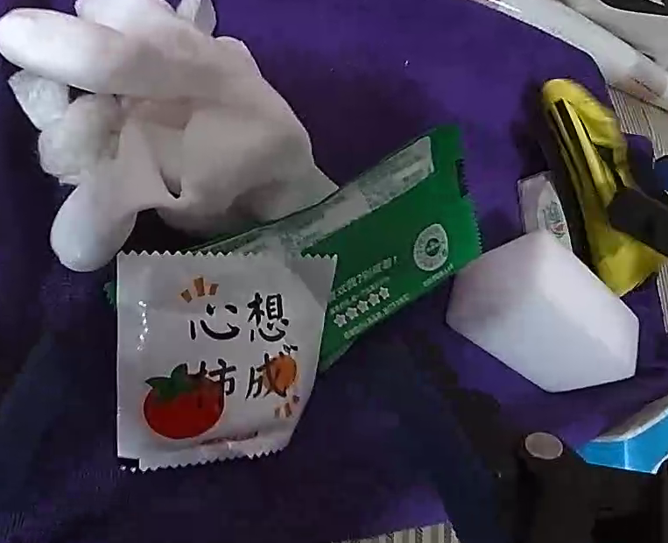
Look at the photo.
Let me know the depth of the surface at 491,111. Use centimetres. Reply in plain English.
The camera sees the surface at 491,111 at a depth of 26.6 cm.
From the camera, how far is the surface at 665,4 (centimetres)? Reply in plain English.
The distance between the lens and the surface at 665,4 is 32.6 cm.
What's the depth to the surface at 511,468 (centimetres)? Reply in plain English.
The photo places the surface at 511,468 at a depth of 7.9 cm.
